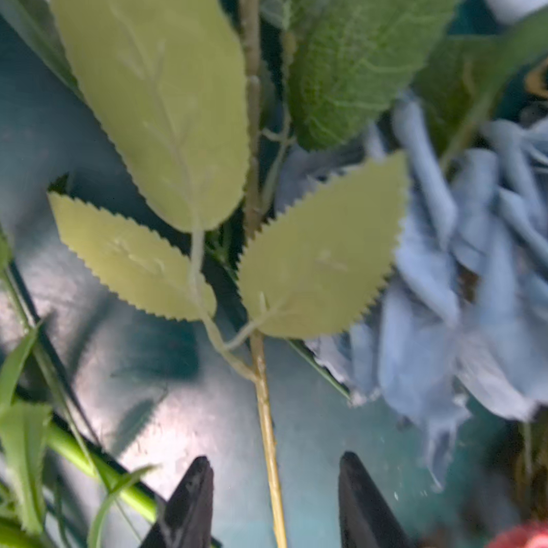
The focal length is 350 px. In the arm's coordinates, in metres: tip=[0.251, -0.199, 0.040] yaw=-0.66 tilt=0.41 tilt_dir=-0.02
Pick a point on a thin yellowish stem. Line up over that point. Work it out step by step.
Thin yellowish stem: at (263, 400)
Where the gripper would land: (251, 401)
Offset right in the image ≈ 0.003 m
Offset up in the image ≈ 0.001 m
Image right, in the arm's axes = (cos(yaw), sin(yaw)) = (cos(-0.66), sin(-0.66)) = (0.790, -0.613)
Image up, in the arm's axes = (-sin(yaw), cos(yaw)) = (0.613, 0.790)
Move = offset right × image right + offset up × image up = 0.003 × (0.790, -0.613) + 0.001 × (0.613, 0.790) = (0.003, -0.001) m
Target = tip + move = (0.251, -0.199) + (0.003, -0.001) = (0.254, -0.200) m
Length of the move = √(0.003² + (-0.001)²) = 0.003 m
Lined up before moving (within 0.02 m)? 0.003 < 0.02, so yes
